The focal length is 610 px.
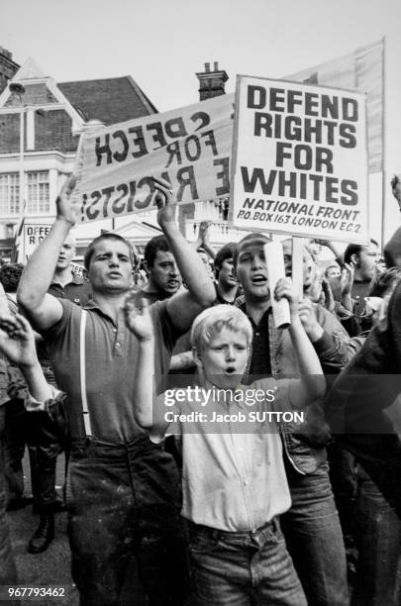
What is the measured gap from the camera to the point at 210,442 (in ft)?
6.67

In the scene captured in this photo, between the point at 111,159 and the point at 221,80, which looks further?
the point at 111,159

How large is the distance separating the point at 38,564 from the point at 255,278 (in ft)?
6.26

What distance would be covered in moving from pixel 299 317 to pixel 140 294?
1285 millimetres

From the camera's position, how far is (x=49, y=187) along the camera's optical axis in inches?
222

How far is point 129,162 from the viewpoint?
366 cm

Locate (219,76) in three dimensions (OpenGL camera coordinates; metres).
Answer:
(0.10, 1.16, -3.14)

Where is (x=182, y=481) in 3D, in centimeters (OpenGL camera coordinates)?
(-6, -60, -207)

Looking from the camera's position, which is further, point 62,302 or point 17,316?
point 62,302

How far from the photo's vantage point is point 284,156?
9.25 feet

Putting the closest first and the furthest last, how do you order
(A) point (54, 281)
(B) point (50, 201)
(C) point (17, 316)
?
1. (C) point (17, 316)
2. (A) point (54, 281)
3. (B) point (50, 201)

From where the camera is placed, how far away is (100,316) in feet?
8.09

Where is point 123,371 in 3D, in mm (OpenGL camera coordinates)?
(-292, -260, -2320)

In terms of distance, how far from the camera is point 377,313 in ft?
7.00

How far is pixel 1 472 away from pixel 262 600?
109 centimetres

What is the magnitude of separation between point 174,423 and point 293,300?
575 mm

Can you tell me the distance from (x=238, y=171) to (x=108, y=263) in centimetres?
74

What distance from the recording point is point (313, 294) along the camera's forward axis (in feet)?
9.93

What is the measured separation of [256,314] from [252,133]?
0.86m

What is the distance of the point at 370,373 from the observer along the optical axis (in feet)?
4.56

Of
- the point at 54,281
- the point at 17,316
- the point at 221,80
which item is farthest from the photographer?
the point at 54,281

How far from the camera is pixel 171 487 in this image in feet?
7.50

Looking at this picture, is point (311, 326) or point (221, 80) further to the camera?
point (221, 80)
